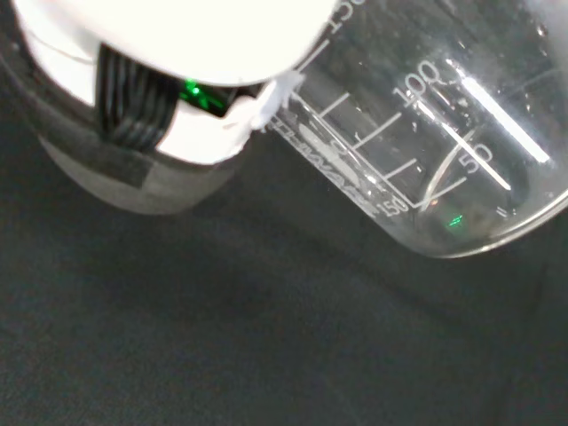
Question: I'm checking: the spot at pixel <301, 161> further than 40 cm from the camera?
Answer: no

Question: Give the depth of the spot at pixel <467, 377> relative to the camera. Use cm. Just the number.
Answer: 30.6

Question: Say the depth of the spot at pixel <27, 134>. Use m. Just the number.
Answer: 0.233

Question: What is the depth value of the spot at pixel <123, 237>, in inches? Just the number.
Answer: 9.6

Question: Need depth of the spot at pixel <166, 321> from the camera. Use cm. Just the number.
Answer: 24.8

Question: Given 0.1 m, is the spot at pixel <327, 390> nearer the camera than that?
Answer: no

